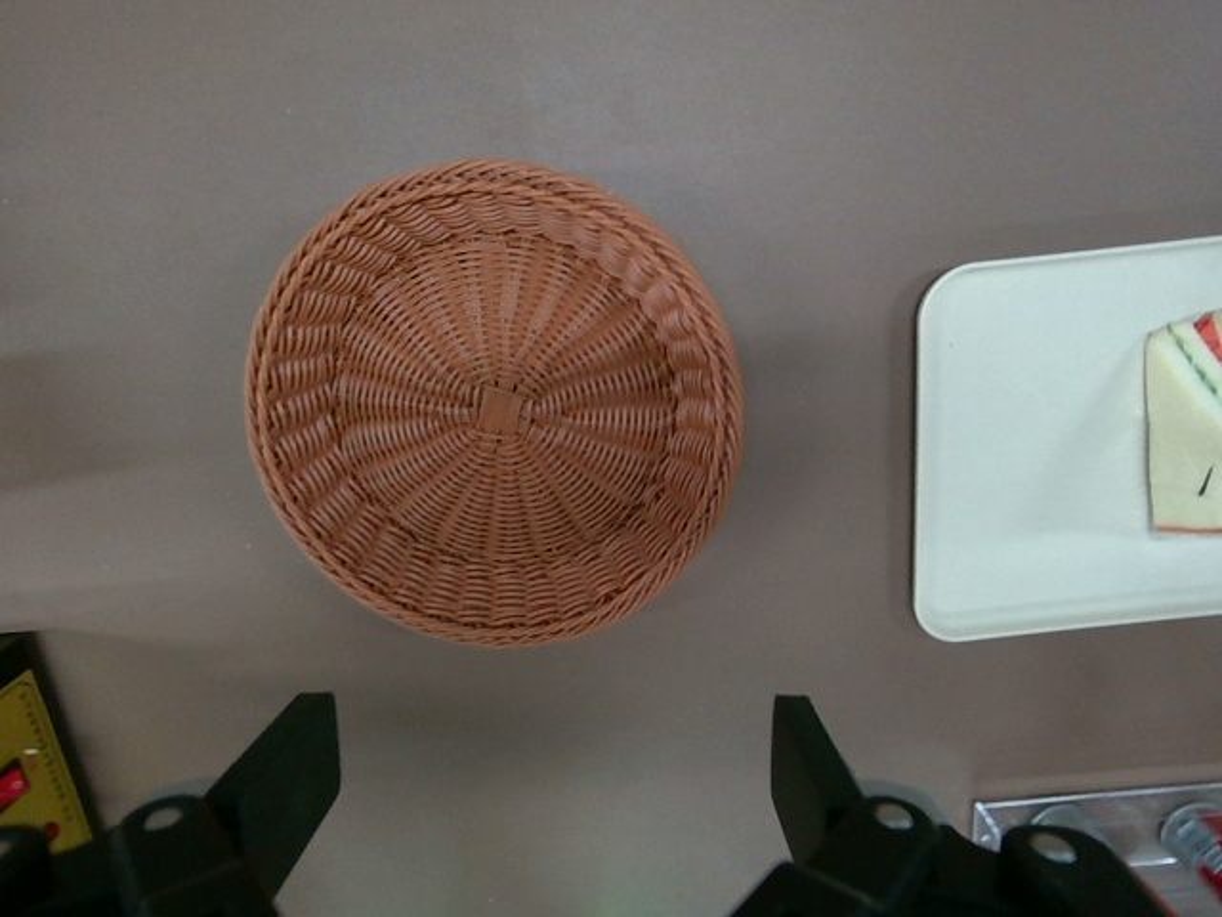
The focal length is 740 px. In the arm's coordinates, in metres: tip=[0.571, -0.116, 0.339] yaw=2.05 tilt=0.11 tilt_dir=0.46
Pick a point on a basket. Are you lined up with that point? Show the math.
Basket: at (493, 392)
Where the gripper would land: (594, 414)
Error right in the image ≈ -0.063 m
Error up in the image ≈ 0.015 m
Image right, in the arm's axes = (cos(yaw), sin(yaw)) = (cos(2.05), sin(2.05)) = (-0.461, 0.887)
Image up, in the arm's axes = (-sin(yaw), cos(yaw)) = (-0.887, -0.461)
Move = error right × image right + error up × image up = -0.063 × (-0.461, 0.887) + 0.015 × (-0.887, -0.461) = (0.016, -0.063) m
New position = tip + move = (0.571, -0.116) + (0.016, -0.063) = (0.587, -0.179) m
Distance to move = √(0.016² + (-0.063)²) = 0.065 m
Lined up (within 0.02 m)? 0.065 ≥ 0.02, so no
